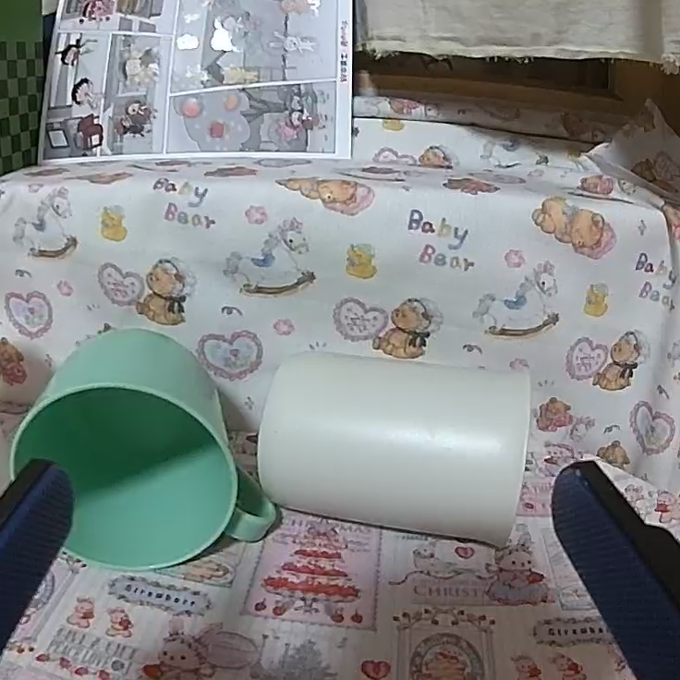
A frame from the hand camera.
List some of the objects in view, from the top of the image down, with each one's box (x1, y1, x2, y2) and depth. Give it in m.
- green mug: [12, 329, 277, 570], 0.267 m
- white cylinder: [258, 353, 531, 546], 0.214 m

